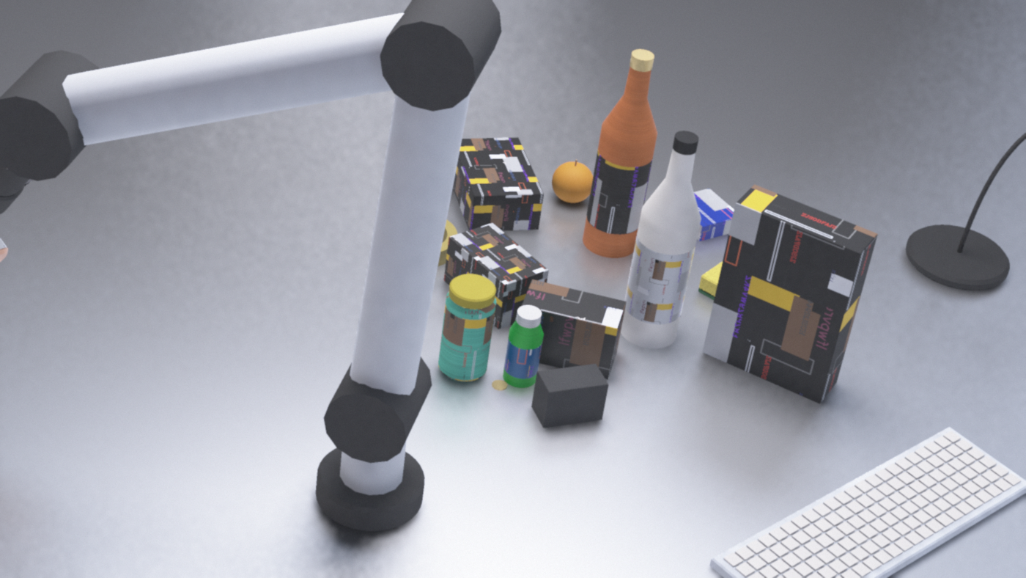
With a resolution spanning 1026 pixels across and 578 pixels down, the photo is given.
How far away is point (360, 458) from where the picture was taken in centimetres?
209.7

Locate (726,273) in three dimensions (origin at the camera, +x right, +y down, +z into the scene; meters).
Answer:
(0.272, -0.020, 2.420)

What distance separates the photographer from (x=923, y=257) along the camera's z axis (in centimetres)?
271.7

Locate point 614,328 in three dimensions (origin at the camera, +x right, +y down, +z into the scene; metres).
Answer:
(0.127, 0.049, 2.381)

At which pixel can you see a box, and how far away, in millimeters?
[496,266], 2476 millimeters

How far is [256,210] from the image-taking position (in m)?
2.644

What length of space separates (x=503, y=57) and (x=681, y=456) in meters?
0.986

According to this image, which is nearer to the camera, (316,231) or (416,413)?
(416,413)

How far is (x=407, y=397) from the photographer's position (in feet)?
6.821

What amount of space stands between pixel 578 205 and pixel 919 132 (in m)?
0.644

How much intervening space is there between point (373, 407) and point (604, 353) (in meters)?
0.444

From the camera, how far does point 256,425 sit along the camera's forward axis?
227.4 cm

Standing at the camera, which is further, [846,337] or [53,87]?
[846,337]

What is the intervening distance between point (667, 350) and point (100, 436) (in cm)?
74.2

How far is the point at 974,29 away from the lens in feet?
11.082

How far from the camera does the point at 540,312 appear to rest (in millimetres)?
2353

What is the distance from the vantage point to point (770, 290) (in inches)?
94.36

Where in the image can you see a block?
(569, 395)
